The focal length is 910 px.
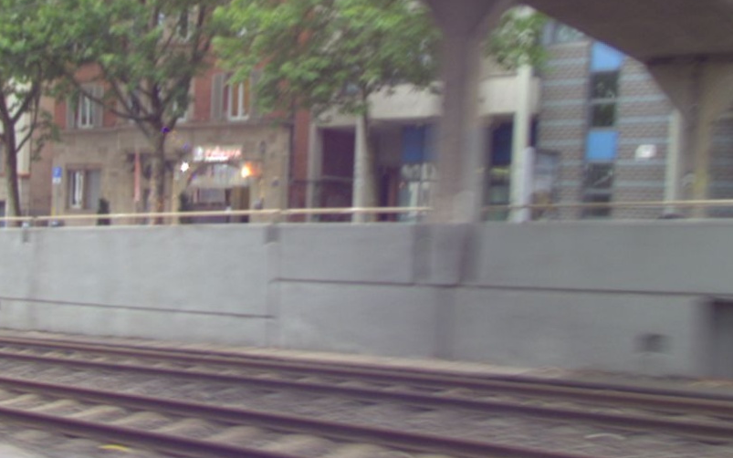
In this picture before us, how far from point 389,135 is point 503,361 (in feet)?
85.2

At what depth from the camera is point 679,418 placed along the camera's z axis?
9946 mm

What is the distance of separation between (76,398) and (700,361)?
7.38 meters

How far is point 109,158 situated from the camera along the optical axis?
137 ft

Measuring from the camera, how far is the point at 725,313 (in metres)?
11.8

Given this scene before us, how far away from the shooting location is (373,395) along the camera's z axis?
449 inches

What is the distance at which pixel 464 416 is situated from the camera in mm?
9385

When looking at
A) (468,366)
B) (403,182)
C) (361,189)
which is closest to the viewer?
(468,366)

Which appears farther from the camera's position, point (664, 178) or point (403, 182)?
point (403, 182)

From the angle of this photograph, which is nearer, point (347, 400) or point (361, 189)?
point (347, 400)

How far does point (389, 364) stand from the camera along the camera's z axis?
13.4 m

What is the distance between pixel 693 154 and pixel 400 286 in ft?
58.2

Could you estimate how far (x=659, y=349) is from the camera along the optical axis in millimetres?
12009

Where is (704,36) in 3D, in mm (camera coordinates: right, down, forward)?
(6985, -3949, 21251)

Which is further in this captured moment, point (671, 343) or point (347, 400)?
point (671, 343)

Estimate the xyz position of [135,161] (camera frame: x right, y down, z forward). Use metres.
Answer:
(-10.28, -2.99, 39.72)

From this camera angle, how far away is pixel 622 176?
29803mm

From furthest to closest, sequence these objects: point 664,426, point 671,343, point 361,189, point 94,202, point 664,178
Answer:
point 94,202
point 361,189
point 664,178
point 671,343
point 664,426

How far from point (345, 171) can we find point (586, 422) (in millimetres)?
30978

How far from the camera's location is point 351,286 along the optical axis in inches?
549

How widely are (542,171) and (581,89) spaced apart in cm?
932

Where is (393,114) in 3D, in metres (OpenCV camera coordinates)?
(0.84, -3.95, 33.24)

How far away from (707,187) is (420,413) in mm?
15716
